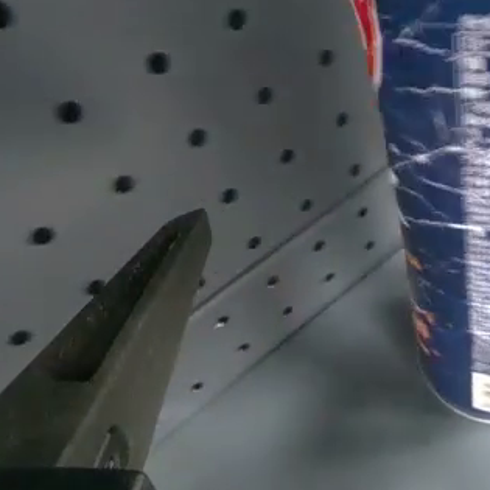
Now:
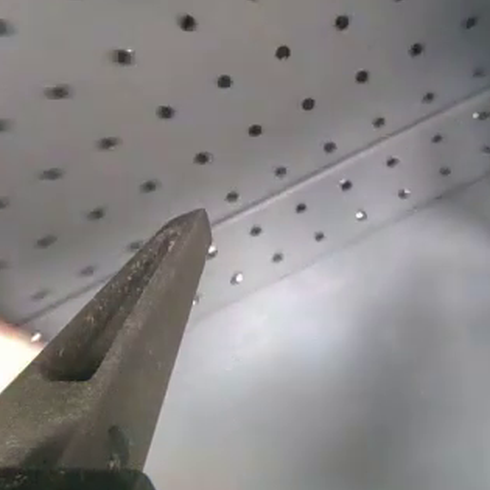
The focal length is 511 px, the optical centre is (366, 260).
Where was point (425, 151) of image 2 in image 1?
[263, 298]
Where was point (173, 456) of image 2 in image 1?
out of view
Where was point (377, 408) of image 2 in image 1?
out of view
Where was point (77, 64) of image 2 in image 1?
out of view
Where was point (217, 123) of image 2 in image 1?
out of view
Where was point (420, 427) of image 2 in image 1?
out of view
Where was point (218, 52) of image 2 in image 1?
out of view
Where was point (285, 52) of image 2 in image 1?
[43, 232]
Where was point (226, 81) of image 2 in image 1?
out of view
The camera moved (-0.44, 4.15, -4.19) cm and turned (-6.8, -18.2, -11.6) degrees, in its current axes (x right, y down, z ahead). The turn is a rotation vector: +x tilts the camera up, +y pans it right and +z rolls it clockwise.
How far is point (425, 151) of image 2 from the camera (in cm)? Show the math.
In image 1: (263, 298)
Lens distortion: small
Corrected for the turn = (263, 298) rotated by (6.8, 18.2, 11.6) degrees = (427, 232)
Disparity in y = 232 - 151 = 81 px
Pixels from centre = 232 - 260 = -28 px
Depth = (focal length * move down - pixels from centre * move ahead) / disparity = (511 * 4.15 - (-28) * (-4.19)) / 81 = (2120.65 - 117.32) / 81 = 2003.33 / 81 = 24.7 cm
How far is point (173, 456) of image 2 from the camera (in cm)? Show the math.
In image 1: out of view, so can't triangulate
Depth: about 22.9 cm
